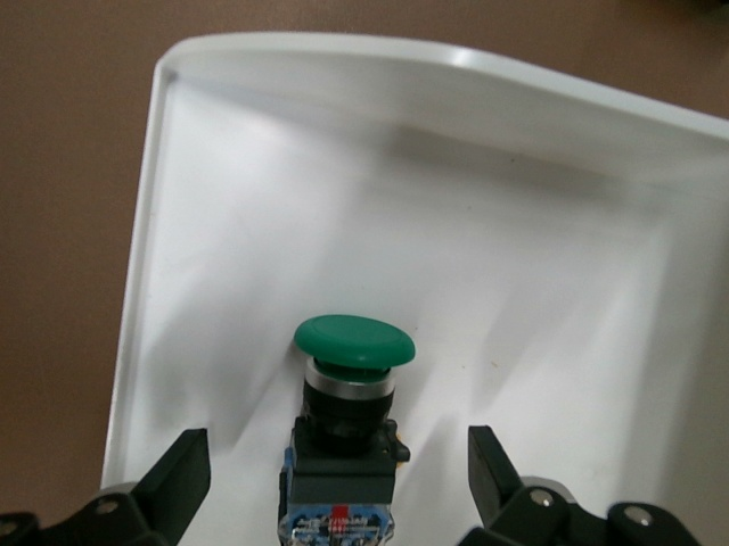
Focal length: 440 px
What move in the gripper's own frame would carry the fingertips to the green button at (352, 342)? right: 0.6 cm / up: 4.2 cm / back: 2.5 cm
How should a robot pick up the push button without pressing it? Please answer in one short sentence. It should grasp the black body from its sides and avoid pushing down on the top.
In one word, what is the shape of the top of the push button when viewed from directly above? Round
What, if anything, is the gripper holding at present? The gripper does not appear to be holding anything, as its fingers are apart with a visible gap on either side of the object between them.
